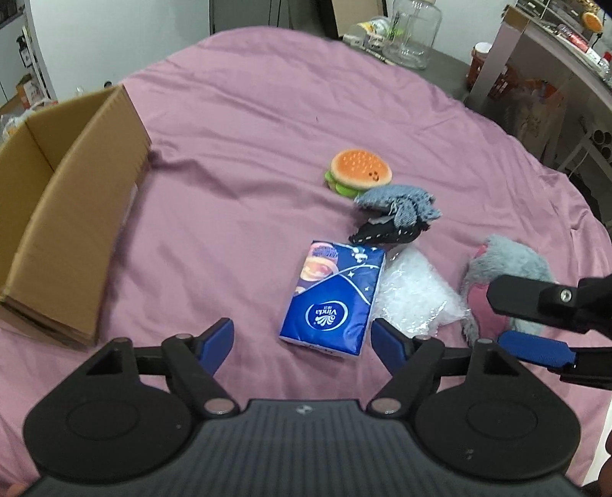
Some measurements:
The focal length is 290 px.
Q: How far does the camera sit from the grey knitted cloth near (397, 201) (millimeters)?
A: Around 186 mm
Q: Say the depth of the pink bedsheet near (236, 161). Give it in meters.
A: Around 0.252 m
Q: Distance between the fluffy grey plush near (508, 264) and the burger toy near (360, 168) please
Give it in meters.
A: Around 0.144 m
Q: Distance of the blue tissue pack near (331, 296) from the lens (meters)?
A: Around 0.169 m
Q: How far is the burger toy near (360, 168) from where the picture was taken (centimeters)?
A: Around 23.3 cm
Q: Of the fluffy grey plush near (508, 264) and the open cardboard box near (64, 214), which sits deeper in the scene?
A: The fluffy grey plush
